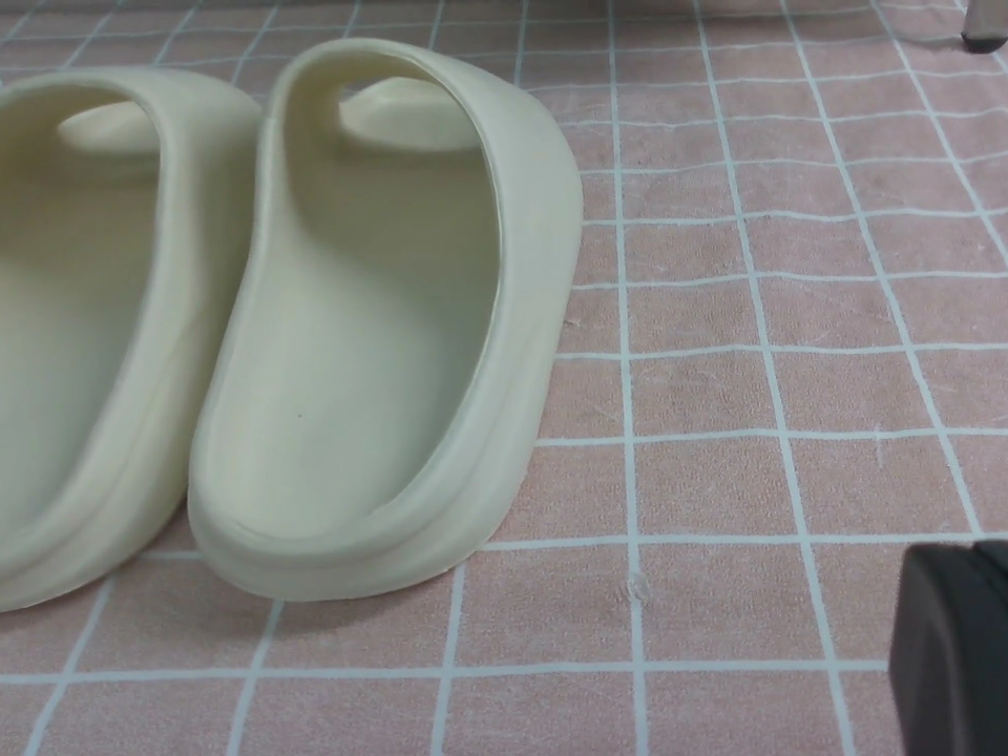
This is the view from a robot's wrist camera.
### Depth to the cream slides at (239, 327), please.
Looks like 28.8 cm.

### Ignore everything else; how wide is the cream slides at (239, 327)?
Somewhere near 9.9 cm.

